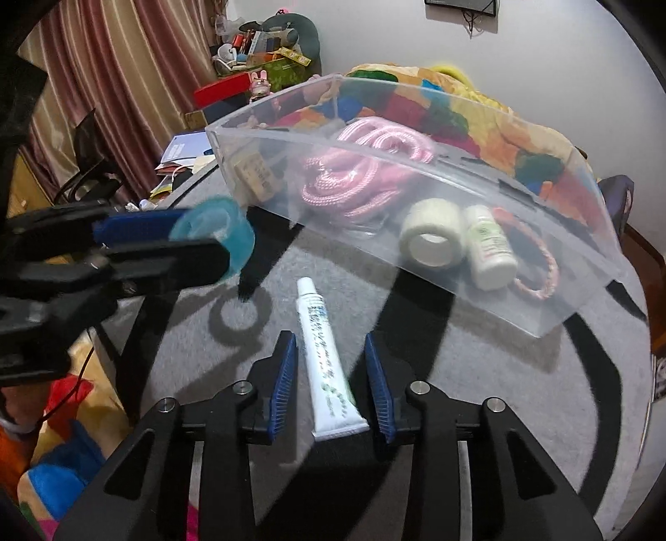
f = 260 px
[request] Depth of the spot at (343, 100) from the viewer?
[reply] 22.7 cm
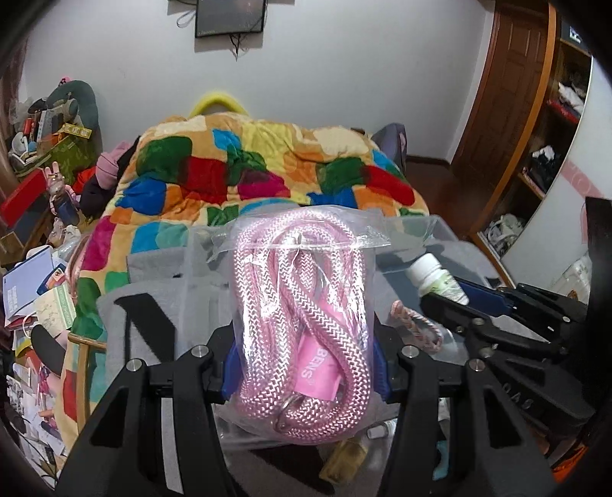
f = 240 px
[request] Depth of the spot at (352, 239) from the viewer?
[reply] 11.9 cm
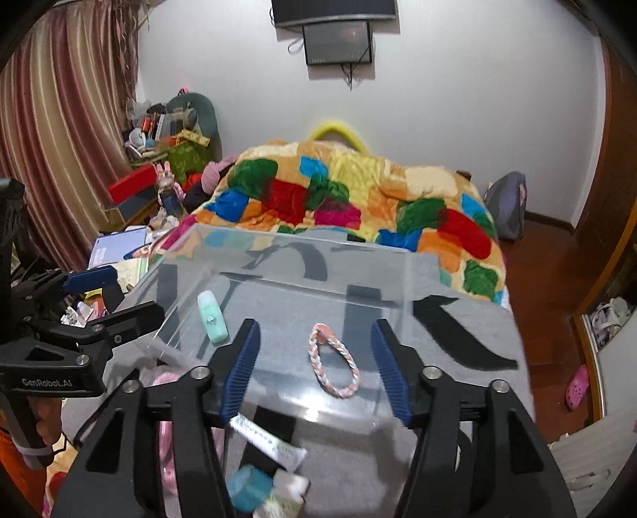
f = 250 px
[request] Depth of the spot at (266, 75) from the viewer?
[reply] 125.3 cm
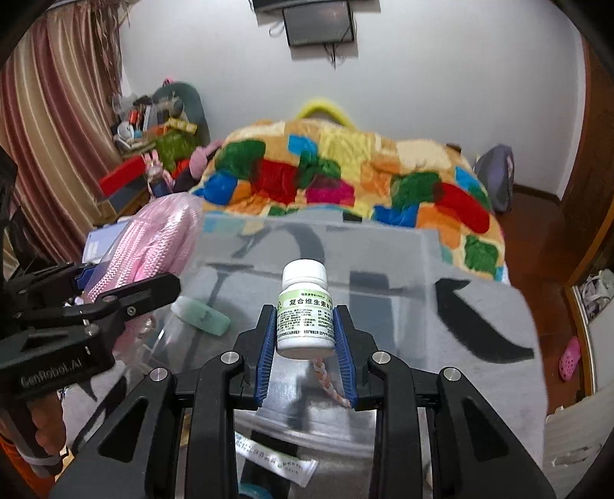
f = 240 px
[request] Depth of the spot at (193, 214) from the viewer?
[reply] 13.2 cm
